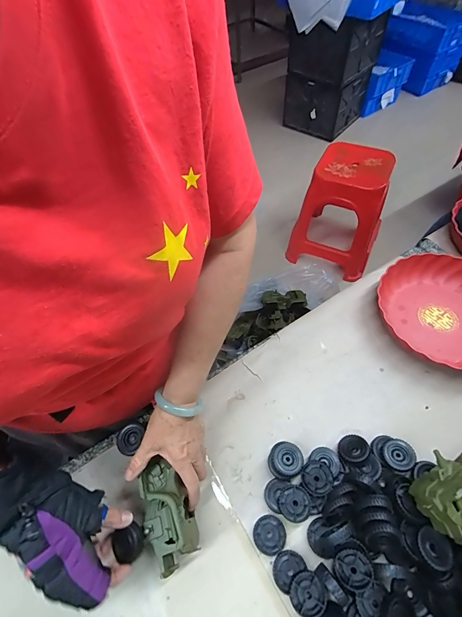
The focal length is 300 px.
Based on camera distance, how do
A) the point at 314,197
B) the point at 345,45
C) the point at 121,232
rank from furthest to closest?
the point at 345,45 > the point at 314,197 > the point at 121,232

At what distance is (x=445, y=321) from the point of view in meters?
0.58

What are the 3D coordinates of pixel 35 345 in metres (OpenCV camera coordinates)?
(-0.117, 0.022, 0.181)

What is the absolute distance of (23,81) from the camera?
0.430 feet

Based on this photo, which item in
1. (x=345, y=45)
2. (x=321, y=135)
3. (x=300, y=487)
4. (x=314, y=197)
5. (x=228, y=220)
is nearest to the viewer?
(x=228, y=220)

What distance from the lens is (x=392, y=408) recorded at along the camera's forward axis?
0.50 metres

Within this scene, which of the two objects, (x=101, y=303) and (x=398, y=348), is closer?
(x=101, y=303)

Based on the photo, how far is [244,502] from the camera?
1.455ft

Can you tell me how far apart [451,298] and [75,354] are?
70.0 centimetres

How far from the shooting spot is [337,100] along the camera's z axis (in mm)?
2190

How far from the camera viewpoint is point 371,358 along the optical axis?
0.56 m

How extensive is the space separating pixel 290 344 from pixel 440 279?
362 mm

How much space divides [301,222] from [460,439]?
1212 mm

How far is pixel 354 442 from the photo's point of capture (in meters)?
0.46

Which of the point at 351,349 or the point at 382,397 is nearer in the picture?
the point at 382,397

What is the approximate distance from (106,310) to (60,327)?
2.9 cm

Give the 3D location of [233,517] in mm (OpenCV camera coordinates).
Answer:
(3, 299, 433)

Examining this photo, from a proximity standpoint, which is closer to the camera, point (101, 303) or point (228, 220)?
point (101, 303)

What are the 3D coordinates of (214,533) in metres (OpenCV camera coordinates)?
(-0.023, 0.315, 0.424)

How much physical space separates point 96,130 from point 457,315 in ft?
2.26

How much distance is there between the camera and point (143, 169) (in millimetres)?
174

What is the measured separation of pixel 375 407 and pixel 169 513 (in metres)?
0.35

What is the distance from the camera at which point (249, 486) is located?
1.493ft
